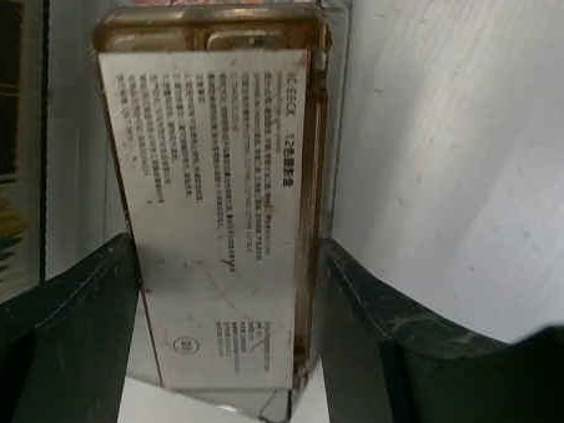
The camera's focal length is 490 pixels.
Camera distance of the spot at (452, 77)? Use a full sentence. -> From where the picture was taken, the spot at (452, 77) is about 19.4 cm away.
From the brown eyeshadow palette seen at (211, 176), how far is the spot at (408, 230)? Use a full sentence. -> The distance of the brown eyeshadow palette seen at (211, 176) from the spot at (408, 230) is about 11.4 cm.
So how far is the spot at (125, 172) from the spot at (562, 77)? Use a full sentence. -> The spot at (125, 172) and the spot at (562, 77) are 15.8 cm apart.
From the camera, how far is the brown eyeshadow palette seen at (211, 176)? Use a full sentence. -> The brown eyeshadow palette seen at (211, 176) is at a depth of 12.2 cm.
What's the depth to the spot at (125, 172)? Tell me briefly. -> The depth of the spot at (125, 172) is 12.2 cm.
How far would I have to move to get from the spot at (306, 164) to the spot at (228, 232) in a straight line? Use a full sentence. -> The vector from the spot at (306, 164) to the spot at (228, 232) has a length of 2.9 cm.
